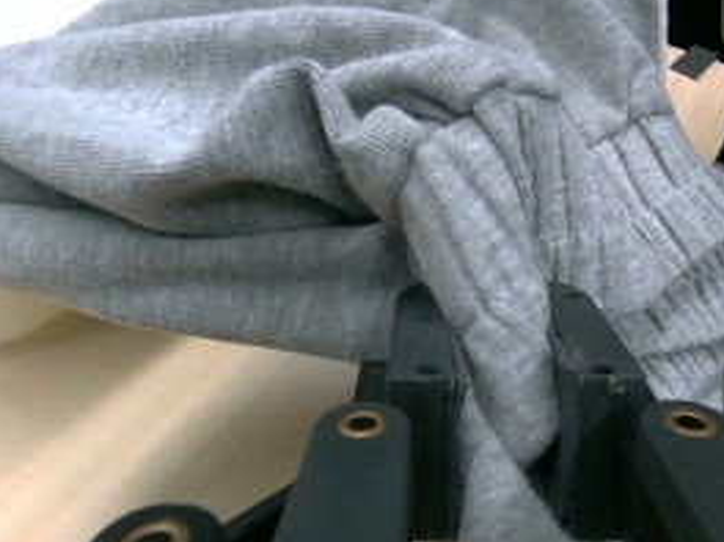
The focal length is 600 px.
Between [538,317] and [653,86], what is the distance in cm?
9.7

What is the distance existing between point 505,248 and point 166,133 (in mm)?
71

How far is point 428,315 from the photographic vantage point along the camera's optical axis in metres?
0.096

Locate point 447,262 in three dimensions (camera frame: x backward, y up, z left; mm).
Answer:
(-95, 1, -14)

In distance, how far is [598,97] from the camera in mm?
156

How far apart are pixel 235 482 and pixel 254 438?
17 millimetres

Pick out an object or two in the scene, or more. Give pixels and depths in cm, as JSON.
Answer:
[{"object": "ribbed cuff", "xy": [656, 232], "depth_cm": 13.0}]

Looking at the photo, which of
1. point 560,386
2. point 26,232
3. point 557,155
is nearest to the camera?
point 560,386

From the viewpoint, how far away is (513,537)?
0.079m

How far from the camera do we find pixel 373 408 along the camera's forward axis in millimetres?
72

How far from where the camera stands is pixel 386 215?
107 mm

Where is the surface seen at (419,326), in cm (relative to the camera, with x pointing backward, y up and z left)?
(-9.2, -0.9, -0.9)

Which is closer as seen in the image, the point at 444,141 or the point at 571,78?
the point at 444,141

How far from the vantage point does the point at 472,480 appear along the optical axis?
0.083 m

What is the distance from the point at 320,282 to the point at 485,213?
0.043m

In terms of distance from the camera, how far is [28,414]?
9.01 inches

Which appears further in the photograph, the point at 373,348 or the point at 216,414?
the point at 216,414

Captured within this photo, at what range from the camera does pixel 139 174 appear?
0.361 ft
